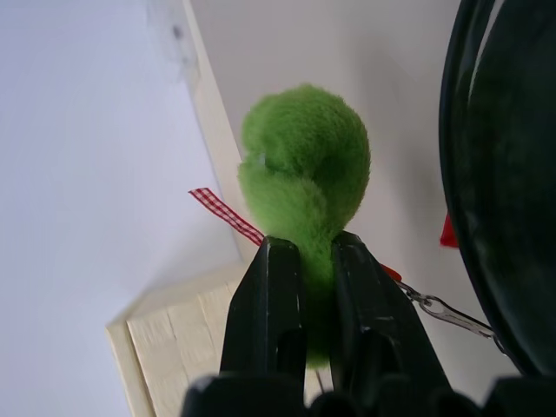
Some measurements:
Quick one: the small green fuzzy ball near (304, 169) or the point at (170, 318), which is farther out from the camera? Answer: The point at (170, 318) sits farther back.
